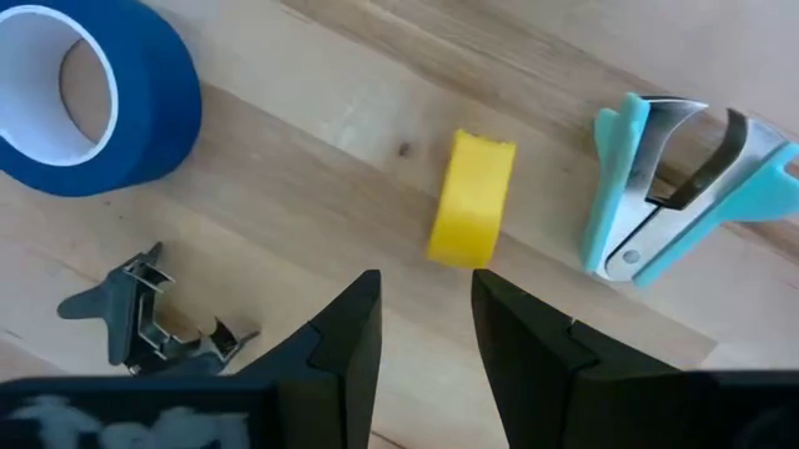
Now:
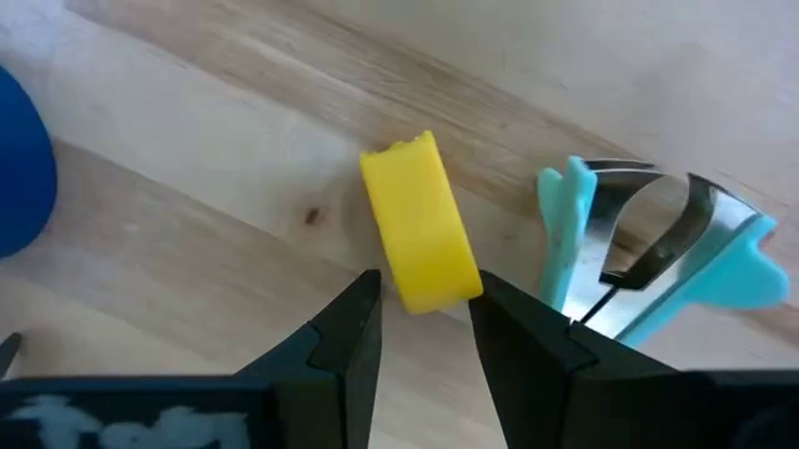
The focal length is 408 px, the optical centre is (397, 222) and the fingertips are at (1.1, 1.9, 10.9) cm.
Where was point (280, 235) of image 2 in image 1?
[376, 163]
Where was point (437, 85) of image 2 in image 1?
[514, 39]
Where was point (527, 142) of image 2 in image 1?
[588, 88]
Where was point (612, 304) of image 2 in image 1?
[655, 222]
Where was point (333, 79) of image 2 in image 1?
[430, 34]
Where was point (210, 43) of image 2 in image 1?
[332, 4]
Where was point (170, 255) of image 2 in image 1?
[284, 180]
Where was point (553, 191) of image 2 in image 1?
[608, 128]
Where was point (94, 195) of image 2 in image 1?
[229, 128]
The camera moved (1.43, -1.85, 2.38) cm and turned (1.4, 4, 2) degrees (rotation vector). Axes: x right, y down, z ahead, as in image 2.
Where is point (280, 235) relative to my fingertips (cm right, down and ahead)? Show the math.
Same point in image 1: (376, 163)
Lens distortion: small
Corrected for the turn = (376, 163) rotated by (-1.4, -4, -2) degrees = (346, 174)
Disparity in x = 346 - 280 = 66 px
Pixels from centre = 346 - 397 = -51 px
Depth = (focal length · move right - pixels from centre · move ahead) / disparity = (408 · 1.43 - (-51) · 2.38) / 66 = (583.44 - (-121.38)) / 66 = 704.82 / 66 = 10.7 cm
Right of the camera = (x - centre x) · depth / focal length = (280 - 397) · 10.7 / 408 = -3.1 cm
Down from the camera = (y - centre y) · depth / focal length = (235 - 222) · 10.7 / 408 = 0.3 cm
Offset = (right, down, depth) - fingertips = (-3.1, 0.3, 10.7) - (1.1, 1.9, 10.9) = (-4.2, -1.6, -0.2) cm
Is that point where the fingertips would close? maybe
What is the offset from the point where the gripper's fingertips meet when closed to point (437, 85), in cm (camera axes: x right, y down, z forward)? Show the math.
Same point in image 1: (514, 39)
Lens distortion: small
Corrected for the turn = (514, 39) rotated by (-1.4, -4, -2) degrees = (477, 50)
Disparity in x = 477 - 437 = 40 px
Pixels from centre = 477 - 397 = 80 px
Depth = (focal length · move right - pixels from centre · move ahead) / disparity = (408 · 1.43 - 80 · 2.38) / 40 = (583.44 - 190.4) / 40 = 393.04 / 40 = 9.8 cm
Right of the camera = (x - centre x) · depth / focal length = (437 - 397) · 9.8 / 408 = 1.0 cm
Down from the camera = (y - centre y) · depth / focal length = (85 - 222) · 9.8 / 408 = -3.3 cm
Offset = (right, down, depth) - fingertips = (1.0, -3.3, 9.8) - (1.1, 1.9, 10.9) = (-0.1, -5.2, -1.1) cm
Is that point where the fingertips would close? no
